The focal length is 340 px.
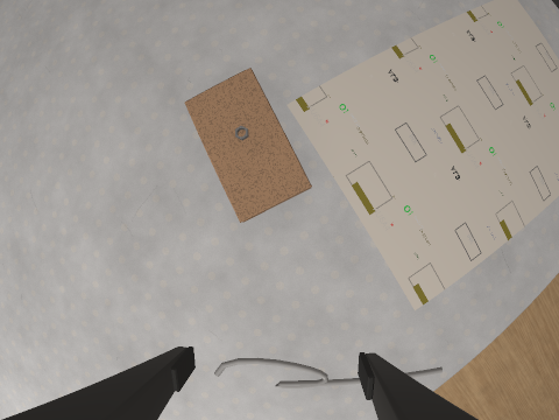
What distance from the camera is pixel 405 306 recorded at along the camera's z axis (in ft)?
0.897

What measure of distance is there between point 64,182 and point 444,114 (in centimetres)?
36.8

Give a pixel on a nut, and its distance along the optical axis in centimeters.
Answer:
[245,135], 25.7 centimeters

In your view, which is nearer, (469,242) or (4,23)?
(469,242)

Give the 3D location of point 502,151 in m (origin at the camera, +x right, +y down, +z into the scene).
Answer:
(0.207, -0.056, 0.268)

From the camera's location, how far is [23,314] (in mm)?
301

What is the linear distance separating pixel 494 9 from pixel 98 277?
0.487 metres

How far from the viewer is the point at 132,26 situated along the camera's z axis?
0.294 meters

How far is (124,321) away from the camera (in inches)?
11.46

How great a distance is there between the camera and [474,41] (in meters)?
0.270

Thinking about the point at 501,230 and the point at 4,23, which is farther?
the point at 4,23

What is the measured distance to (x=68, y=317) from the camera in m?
0.296

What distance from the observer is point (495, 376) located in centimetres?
93.4

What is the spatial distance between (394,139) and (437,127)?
0.043m

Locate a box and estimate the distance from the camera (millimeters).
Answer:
[252,159], 262 millimeters

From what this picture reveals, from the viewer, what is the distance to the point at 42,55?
0.303m

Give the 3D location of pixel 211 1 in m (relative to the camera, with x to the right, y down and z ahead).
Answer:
(-0.070, -0.203, 0.289)

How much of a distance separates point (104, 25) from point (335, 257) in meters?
0.335
